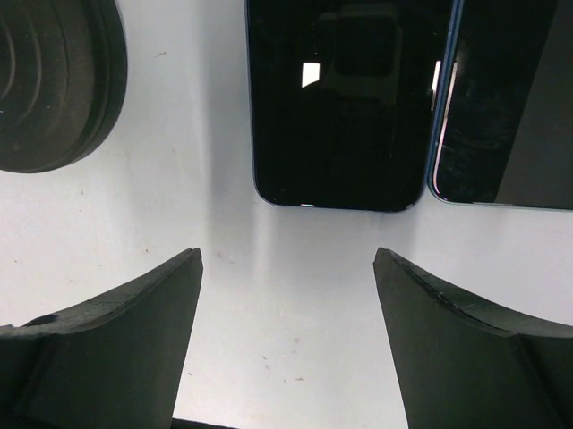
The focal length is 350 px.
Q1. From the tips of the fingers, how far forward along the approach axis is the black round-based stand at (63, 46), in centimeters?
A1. 5 cm

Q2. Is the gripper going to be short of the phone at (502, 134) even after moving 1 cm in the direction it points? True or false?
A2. true

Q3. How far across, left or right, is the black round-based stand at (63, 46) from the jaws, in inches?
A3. left by 3 in

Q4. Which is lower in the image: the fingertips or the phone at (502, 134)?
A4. the fingertips

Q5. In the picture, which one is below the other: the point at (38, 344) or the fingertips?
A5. the point at (38, 344)

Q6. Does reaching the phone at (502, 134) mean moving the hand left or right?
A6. right

